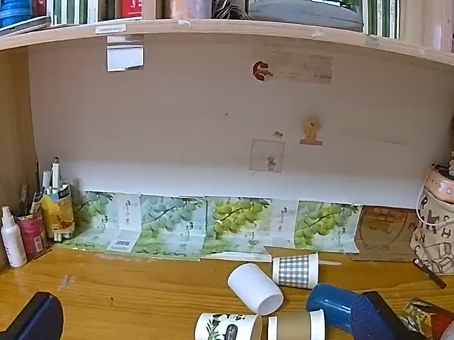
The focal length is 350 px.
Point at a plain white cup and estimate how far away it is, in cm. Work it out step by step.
Pixel: (254, 288)
Edge pixels: (242, 301), (269, 277)
Span in pixels = √((269 − 242)² + (301 − 277)²) = 36 px
Physical span ≈ 6.2 cm
Distance = focal length × physical span ÷ span in pixels = 350 × 6.2 ÷ 36 = 60.3 cm
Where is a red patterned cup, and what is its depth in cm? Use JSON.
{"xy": [436, 323], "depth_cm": 42.0}
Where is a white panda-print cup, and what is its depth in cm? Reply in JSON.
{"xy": [228, 334], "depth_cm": 44.8}
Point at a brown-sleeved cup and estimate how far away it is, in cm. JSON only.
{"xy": [295, 332], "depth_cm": 45.3}
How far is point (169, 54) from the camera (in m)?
0.662
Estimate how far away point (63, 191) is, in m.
0.727
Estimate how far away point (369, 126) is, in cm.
67.4
